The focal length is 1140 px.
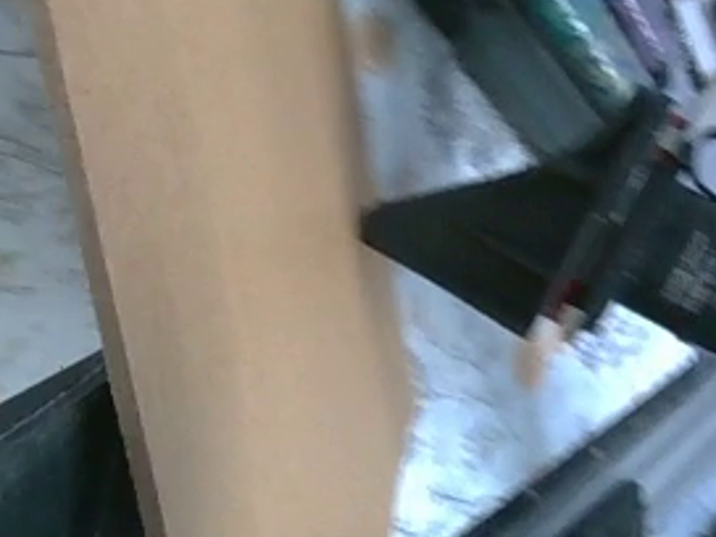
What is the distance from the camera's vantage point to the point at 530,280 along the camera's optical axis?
0.419m

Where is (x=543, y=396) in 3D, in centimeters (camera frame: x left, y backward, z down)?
(-10.6, -63.6, 7.2)

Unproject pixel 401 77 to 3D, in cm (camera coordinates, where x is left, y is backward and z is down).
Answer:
(-2.2, -54.0, -9.1)

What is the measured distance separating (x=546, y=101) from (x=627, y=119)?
190 millimetres

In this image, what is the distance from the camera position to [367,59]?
520 mm

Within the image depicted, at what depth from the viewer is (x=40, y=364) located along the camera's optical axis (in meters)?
0.382

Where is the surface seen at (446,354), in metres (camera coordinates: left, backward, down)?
(-0.045, -0.562, 0.042)

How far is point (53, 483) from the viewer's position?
113 mm

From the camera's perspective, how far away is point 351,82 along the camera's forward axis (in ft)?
1.613

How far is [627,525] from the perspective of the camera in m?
0.677

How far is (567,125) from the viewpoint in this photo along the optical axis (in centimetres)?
59.9

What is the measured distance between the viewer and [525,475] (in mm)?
614

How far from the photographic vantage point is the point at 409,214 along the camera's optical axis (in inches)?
16.80
